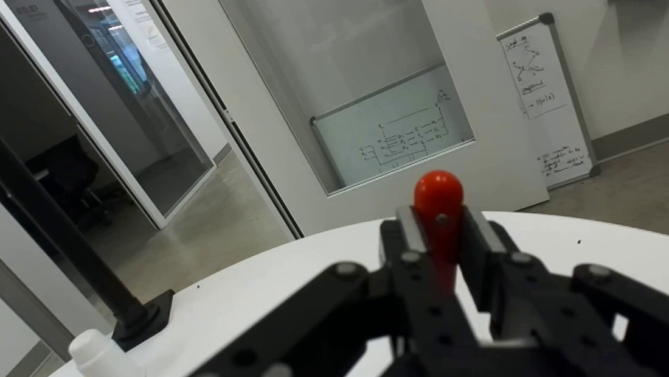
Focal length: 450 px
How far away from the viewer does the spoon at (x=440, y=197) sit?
About 155 mm.
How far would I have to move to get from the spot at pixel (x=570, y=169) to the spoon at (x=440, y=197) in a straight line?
About 1733 mm.
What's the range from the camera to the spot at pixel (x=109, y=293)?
About 544 mm.
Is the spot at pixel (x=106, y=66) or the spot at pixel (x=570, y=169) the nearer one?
The spot at pixel (x=570, y=169).
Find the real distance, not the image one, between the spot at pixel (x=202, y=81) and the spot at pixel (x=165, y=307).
About 1250 mm.
